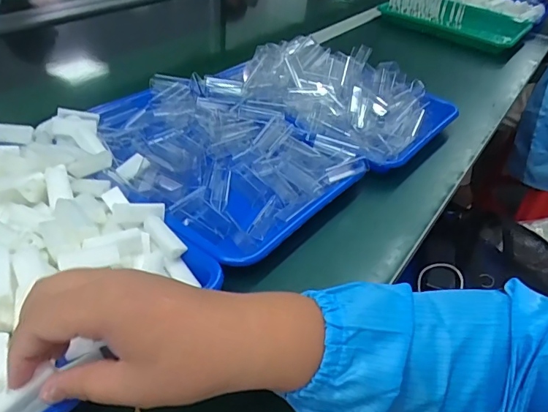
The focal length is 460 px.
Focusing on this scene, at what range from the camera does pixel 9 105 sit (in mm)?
1743

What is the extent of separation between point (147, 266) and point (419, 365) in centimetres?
23.7

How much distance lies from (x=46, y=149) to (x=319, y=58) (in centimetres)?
40.0

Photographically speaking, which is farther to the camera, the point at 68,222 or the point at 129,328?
the point at 68,222

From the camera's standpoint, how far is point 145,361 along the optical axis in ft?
0.846

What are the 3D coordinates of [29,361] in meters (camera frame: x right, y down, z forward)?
(-0.138, 0.087, 0.261)

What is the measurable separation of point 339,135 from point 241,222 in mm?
183

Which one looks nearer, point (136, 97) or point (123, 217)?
point (123, 217)

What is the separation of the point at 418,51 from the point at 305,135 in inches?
23.08

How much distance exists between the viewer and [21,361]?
0.259 meters

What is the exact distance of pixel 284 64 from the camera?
65.1 cm

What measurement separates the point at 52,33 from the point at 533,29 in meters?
1.455

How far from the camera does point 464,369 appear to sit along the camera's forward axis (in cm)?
31.7

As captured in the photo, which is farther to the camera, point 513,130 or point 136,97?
point 513,130

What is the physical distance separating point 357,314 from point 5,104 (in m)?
1.824

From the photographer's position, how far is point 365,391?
0.948 feet

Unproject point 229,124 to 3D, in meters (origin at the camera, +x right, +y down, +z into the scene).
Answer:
(-0.056, -0.103, 0.588)

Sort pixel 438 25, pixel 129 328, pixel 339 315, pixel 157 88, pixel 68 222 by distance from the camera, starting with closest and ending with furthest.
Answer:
pixel 129 328 < pixel 339 315 < pixel 68 222 < pixel 157 88 < pixel 438 25

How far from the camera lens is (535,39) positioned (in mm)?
1080

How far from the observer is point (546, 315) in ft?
1.050

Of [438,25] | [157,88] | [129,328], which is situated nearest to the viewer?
[129,328]

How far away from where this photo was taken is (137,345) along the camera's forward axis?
0.843 feet

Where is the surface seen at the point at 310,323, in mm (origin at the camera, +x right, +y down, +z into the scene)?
(24, 75, 288)
